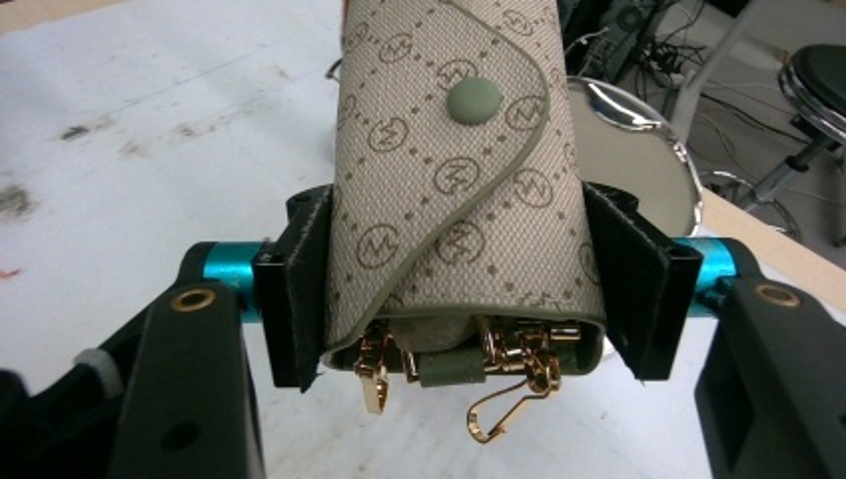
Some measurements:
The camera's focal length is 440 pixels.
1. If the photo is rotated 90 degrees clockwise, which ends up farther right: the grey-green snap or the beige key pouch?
the grey-green snap
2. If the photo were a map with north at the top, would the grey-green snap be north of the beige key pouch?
yes
